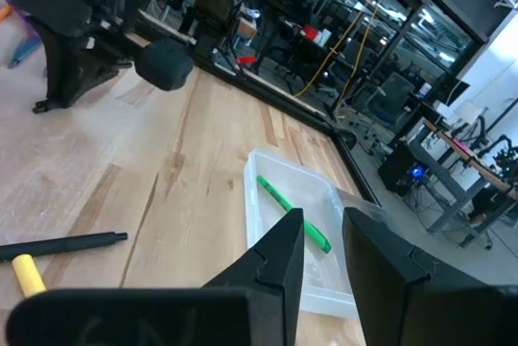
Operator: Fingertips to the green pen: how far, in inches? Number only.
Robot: 10.7
